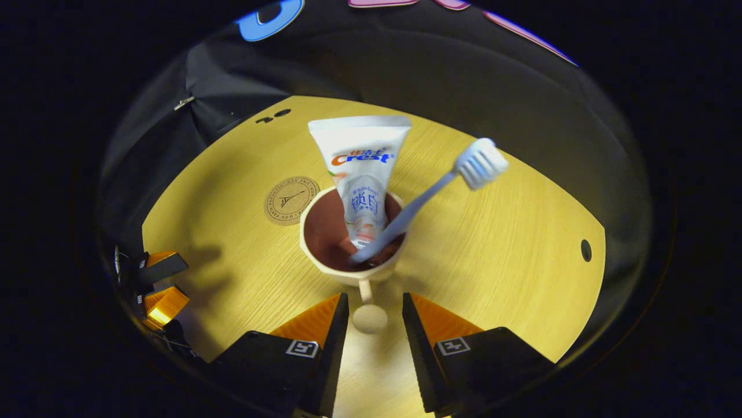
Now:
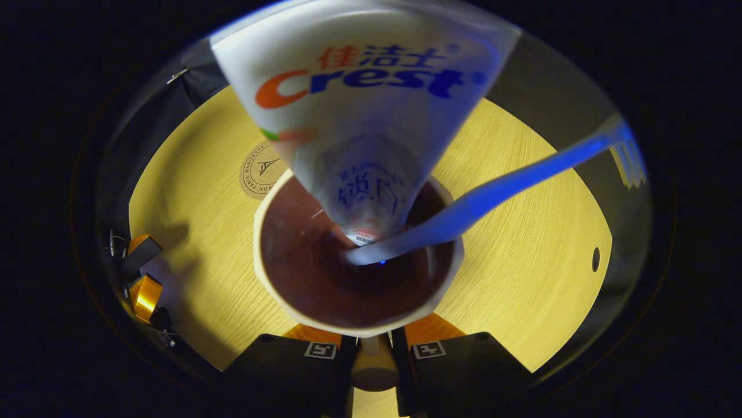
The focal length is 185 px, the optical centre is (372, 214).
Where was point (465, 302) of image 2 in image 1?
[447, 292]
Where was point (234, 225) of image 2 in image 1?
[261, 245]
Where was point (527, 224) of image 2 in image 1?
[496, 229]
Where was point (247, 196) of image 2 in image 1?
[271, 223]
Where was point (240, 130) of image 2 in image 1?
[259, 171]
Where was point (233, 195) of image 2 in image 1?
[259, 222]
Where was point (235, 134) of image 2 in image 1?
[254, 174]
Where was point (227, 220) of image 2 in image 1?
[254, 241]
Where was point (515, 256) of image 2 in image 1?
[487, 255]
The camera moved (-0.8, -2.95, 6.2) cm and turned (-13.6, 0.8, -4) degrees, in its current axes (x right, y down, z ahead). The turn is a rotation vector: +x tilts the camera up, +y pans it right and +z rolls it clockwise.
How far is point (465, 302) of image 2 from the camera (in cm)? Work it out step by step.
In image 1: (447, 292)
Lens distortion: too large to triangulate
Depth by eye ~ 13.7 cm
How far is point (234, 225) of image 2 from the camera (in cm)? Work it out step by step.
In image 1: (261, 245)
Lens distortion: too large to triangulate
Depth by eye ~ 16.4 cm
